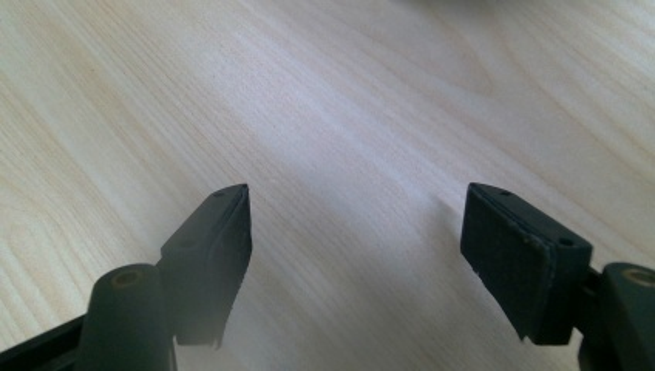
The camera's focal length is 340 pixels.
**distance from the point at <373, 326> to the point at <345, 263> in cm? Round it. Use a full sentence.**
distance from the point at <373, 326> to the point at <345, 263> is roughly 2 centimetres

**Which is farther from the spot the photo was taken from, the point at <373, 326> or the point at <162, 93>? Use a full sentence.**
Measured from the camera, the farther of the point at <373, 326> and the point at <162, 93> is the point at <162, 93>.

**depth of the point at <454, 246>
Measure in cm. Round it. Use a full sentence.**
From the viewpoint of this photo, the point at <454, 246> is 12 centimetres away.

